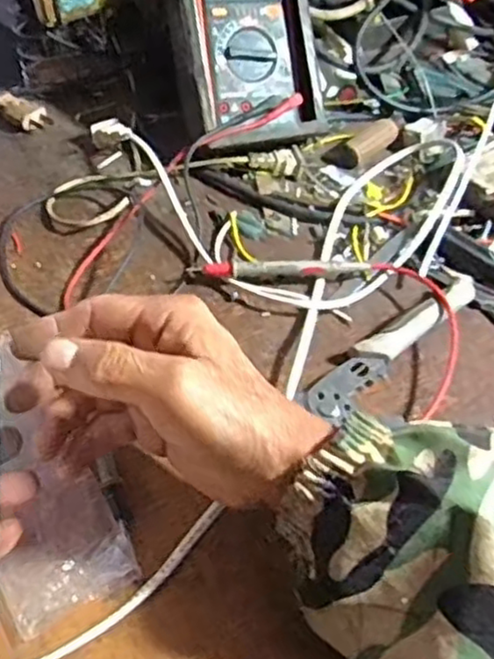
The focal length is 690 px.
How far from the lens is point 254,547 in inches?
14.02

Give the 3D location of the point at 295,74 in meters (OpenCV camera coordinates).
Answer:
(0.038, -0.212, 0.572)

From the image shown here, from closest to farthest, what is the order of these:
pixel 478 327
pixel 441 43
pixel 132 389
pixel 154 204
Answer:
pixel 132 389, pixel 478 327, pixel 154 204, pixel 441 43

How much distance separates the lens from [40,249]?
49.8 cm

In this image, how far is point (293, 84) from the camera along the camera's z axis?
572 mm

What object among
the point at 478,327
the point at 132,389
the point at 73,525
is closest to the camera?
the point at 132,389

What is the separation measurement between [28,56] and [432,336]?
452 mm

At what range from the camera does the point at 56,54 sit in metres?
0.62

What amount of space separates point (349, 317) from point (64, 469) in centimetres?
22.4

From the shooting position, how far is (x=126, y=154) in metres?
0.58

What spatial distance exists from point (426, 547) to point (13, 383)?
0.650 ft

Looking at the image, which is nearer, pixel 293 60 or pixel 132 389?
pixel 132 389

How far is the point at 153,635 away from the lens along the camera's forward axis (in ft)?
1.08

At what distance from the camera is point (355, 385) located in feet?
1.41

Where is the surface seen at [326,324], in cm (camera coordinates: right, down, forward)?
(5.0, -0.4, 46.4)

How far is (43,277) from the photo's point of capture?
48.1 centimetres

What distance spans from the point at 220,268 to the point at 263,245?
6.0cm

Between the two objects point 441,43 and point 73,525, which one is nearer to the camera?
point 73,525

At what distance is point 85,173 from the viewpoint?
0.56 m

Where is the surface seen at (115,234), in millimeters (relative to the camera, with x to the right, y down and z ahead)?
(-100, -71, 508)

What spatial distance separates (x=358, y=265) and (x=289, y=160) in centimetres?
12.9

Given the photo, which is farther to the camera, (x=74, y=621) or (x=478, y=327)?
(x=478, y=327)

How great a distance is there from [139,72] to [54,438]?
0.42 m
